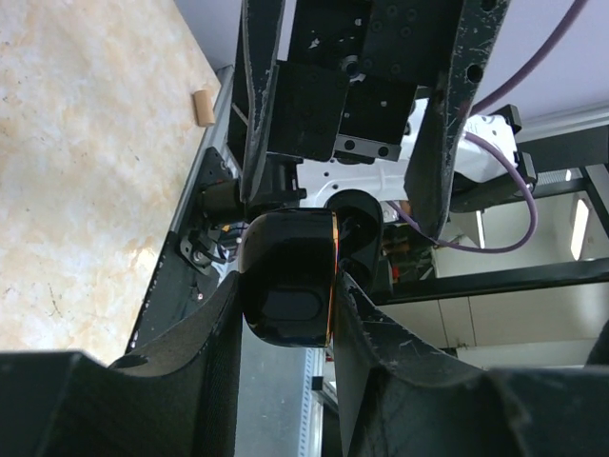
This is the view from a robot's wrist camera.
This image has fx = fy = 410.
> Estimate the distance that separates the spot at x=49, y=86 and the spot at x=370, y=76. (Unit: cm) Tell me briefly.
About 31.7 centimeters, straight-line.
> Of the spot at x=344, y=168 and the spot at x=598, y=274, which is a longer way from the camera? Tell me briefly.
That's the spot at x=598, y=274.
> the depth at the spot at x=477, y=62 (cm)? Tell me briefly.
About 19.0 centimeters.
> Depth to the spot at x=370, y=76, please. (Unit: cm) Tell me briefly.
22.3 centimeters or so.
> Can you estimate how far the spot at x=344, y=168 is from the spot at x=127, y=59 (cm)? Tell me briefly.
It comes to 29.5 centimeters.
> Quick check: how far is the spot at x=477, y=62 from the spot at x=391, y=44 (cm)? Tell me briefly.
My estimate is 4.3 centimeters.
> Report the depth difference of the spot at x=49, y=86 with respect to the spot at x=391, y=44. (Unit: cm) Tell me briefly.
By about 16.4 centimeters.
